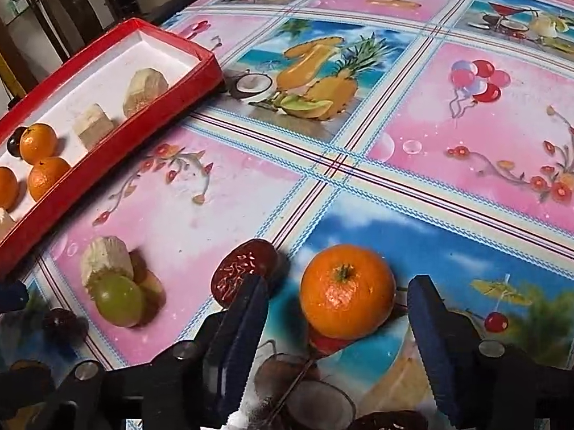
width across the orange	0.033 metres
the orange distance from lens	0.111 metres
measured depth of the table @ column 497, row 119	0.182 metres
